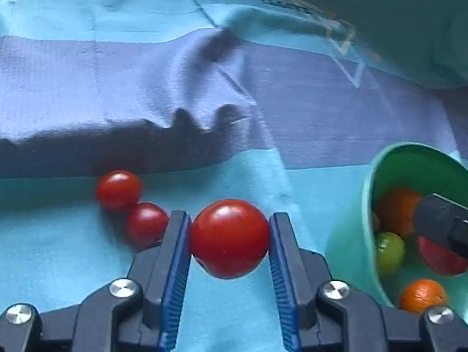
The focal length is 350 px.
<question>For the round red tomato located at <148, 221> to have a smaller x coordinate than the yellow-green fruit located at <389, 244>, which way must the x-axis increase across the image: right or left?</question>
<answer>Right</answer>
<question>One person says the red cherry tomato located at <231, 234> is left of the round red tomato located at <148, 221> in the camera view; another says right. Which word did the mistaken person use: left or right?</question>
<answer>Left</answer>
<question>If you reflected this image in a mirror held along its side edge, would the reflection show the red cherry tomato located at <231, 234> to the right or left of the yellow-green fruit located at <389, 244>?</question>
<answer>Right</answer>
